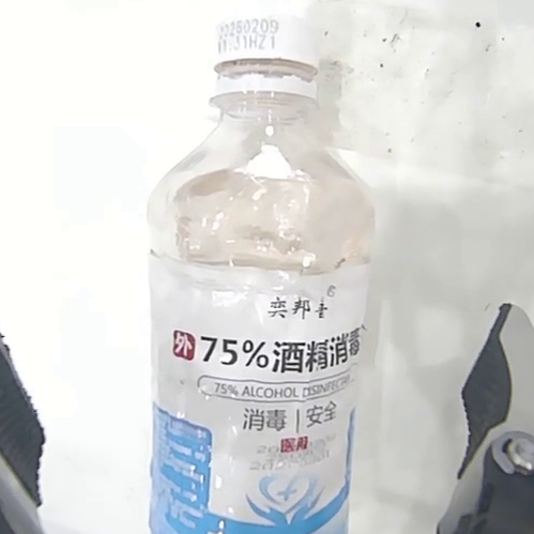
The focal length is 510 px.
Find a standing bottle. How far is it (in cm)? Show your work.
Pixel: (259, 357)
Endpoints: (149, 306), (368, 306)
Span in the image = 368 - 149 = 219 px
True span ≈ 6.1 cm
Distance = focal length * true span / span in the image = 510 * 6.1 / 219 = 14.2 cm
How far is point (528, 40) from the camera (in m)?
0.153
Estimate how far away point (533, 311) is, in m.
0.170
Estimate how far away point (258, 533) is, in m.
0.138
